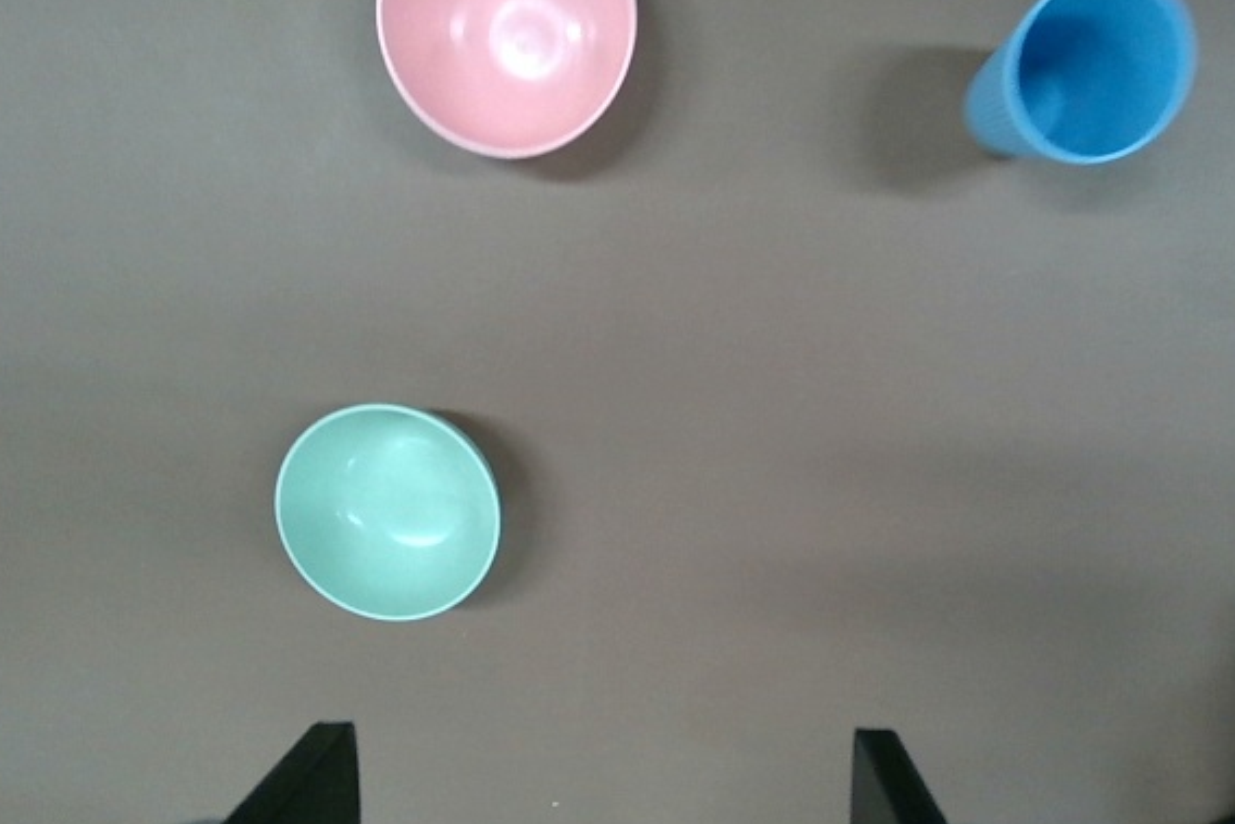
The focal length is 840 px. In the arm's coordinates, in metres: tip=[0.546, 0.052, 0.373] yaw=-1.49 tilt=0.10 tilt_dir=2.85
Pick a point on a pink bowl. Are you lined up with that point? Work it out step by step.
Pink bowl: at (505, 11)
Spot straight below the gripper: (667, 410)
Gap right in the image ≈ -0.087 m
Gap up in the image ≈ 0.232 m
Image right, in the arm's axes = (cos(yaw), sin(yaw)) = (cos(-1.49), sin(-1.49)) = (0.081, -0.997)
Image up, in the arm's axes = (-sin(yaw), cos(yaw)) = (0.997, 0.081)
Move = gap right * image right + gap up * image up = -0.087 * (0.081, -0.997) + 0.232 * (0.997, 0.081) = (0.224, 0.106) m
Goal = tip + move = (0.546, 0.052) + (0.224, 0.106) = (0.770, 0.158) m
Distance to move = sqrt(0.224^2 + 0.106^2) = 0.248 m
Lined up (within 0.02 m)? 0.248 >= 0.02, so no
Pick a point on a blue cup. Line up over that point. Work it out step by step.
Blue cup: at (1090, 77)
Spot straight below the gripper: (667, 410)
Gap right in the image ≈ 0.232 m
Gap up in the image ≈ 0.186 m
Image right, in the arm's axes = (cos(yaw), sin(yaw)) = (cos(-1.49), sin(-1.49)) = (0.081, -0.997)
Image up, in the arm's axes = (-sin(yaw), cos(yaw)) = (0.997, 0.081)
Move = gap right * image right + gap up * image up = 0.232 * (0.081, -0.997) + 0.186 * (0.997, 0.081) = (0.204, -0.216) m
Goal = tip + move = (0.546, 0.052) + (0.204, -0.216) = (0.750, -0.164) m
Distance to move = sqrt(0.204^2 + (-0.216)^2) = 0.297 m
Lined up to begin with (within 0.02 m)? 0.297 >= 0.02, so no
